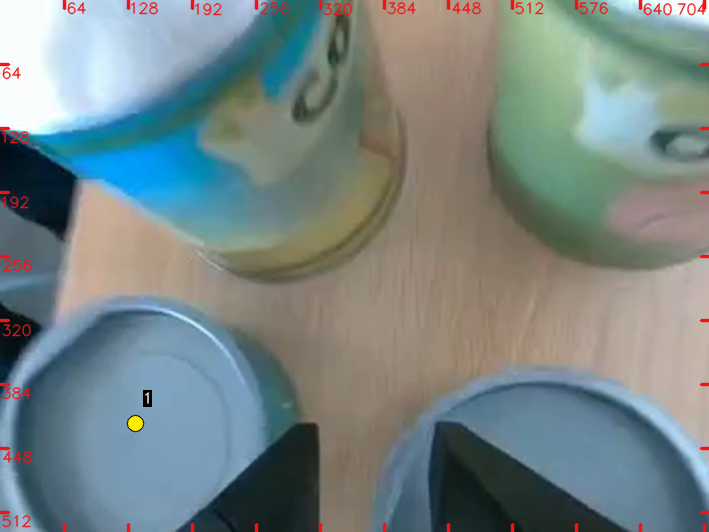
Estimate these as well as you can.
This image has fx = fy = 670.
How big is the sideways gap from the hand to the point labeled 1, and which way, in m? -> 0.050 left
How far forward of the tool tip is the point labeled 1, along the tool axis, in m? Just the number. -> 0.038
